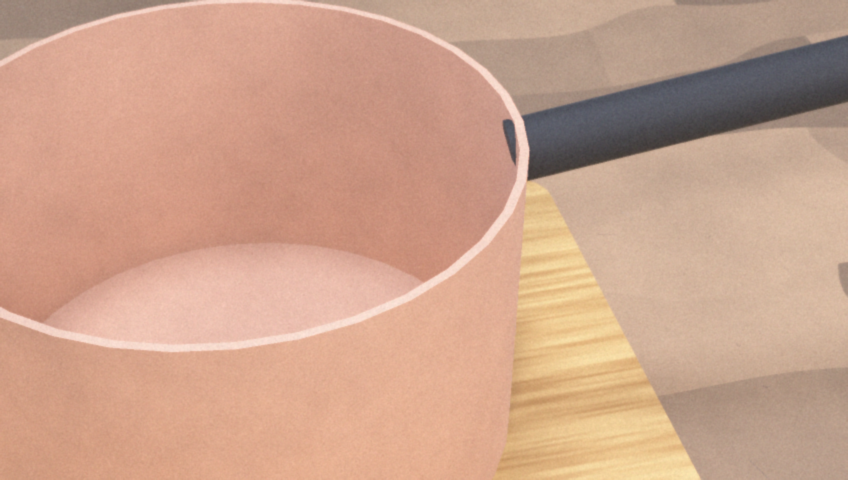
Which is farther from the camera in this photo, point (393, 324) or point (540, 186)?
point (540, 186)

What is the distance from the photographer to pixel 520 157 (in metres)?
0.49

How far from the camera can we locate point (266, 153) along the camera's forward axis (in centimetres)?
61.4

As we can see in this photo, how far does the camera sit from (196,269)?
62.6 cm

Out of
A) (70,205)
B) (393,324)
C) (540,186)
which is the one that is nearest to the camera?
(393,324)

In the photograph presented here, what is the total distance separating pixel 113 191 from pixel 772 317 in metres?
0.26

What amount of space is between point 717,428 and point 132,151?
0.25 meters

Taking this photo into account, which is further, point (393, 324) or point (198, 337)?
point (198, 337)

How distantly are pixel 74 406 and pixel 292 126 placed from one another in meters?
0.20

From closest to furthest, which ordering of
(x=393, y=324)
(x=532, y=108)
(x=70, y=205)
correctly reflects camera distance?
(x=393, y=324)
(x=70, y=205)
(x=532, y=108)

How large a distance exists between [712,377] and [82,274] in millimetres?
249

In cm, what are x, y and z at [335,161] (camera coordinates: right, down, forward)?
(-3.5, -3.1, 61.0)

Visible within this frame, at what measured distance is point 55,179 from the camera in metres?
0.58

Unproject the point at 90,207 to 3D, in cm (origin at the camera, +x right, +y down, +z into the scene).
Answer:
(-13.0, -1.3, 59.8)

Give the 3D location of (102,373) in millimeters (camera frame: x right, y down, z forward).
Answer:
(-89, 37, 427)

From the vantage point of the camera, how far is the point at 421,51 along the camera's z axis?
21.98 inches

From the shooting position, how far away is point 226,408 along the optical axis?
1.420ft

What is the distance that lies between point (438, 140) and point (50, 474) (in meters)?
0.19

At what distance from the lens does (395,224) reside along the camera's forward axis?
24.13 inches

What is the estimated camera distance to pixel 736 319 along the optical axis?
1.989 feet

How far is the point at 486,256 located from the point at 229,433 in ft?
0.30

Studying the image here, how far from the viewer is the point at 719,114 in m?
0.51

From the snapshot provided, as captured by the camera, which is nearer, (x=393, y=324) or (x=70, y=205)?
(x=393, y=324)
